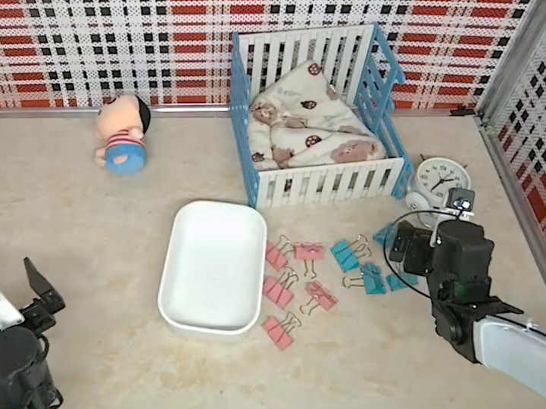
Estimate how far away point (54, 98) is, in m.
1.273
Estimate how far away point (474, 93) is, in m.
1.242
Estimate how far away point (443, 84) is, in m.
1.230
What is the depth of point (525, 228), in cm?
106.7
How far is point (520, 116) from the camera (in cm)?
116.9
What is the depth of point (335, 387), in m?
0.859
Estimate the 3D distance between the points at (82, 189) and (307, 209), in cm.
44.6
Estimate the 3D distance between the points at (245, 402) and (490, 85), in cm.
86.8
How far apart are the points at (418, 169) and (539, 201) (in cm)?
26.6
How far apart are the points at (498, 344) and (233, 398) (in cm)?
40.6
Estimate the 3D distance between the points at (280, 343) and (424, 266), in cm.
25.8
